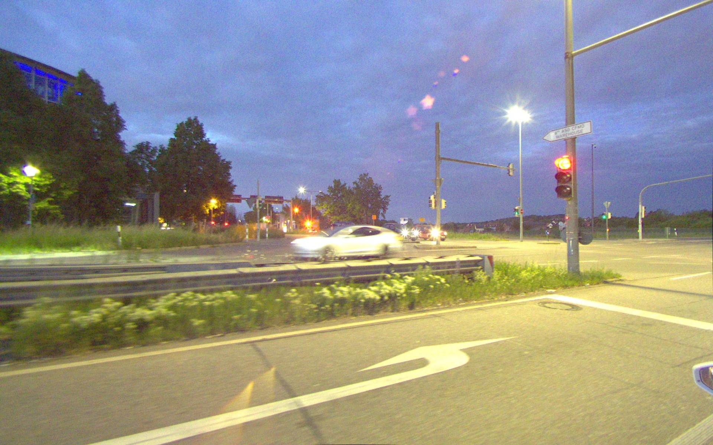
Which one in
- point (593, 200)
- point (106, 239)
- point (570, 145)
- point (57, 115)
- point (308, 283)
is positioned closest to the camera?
point (308, 283)

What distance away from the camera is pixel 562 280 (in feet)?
30.6

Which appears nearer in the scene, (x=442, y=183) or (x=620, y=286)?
(x=620, y=286)

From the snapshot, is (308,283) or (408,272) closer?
(308,283)

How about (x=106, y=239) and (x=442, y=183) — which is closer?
(x=106, y=239)

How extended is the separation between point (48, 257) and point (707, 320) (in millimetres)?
19163

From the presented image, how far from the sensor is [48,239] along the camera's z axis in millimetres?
15181

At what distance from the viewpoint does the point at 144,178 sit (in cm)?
2987

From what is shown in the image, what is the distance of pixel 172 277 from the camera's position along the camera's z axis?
5232 mm

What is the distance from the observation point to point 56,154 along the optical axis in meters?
25.5

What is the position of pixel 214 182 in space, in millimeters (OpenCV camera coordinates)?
(-16915, -4798, 42576)

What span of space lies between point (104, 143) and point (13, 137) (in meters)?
5.94

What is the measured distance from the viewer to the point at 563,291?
27.4 feet

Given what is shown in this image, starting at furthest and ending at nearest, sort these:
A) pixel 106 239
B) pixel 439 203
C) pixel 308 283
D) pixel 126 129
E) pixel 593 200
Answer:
pixel 593 200
pixel 126 129
pixel 439 203
pixel 106 239
pixel 308 283

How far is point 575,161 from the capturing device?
34.2ft

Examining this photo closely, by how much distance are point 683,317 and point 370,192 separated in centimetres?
6386

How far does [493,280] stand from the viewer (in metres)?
8.57

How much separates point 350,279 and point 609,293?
19.6ft

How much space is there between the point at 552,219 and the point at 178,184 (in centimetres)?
3747

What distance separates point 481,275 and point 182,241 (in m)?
15.2

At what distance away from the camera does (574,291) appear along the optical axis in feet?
28.0

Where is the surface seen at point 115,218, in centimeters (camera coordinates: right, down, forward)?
(-1830, -50, 2742)

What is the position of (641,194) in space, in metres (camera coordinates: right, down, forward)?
(28.91, -3.06, 37.49)
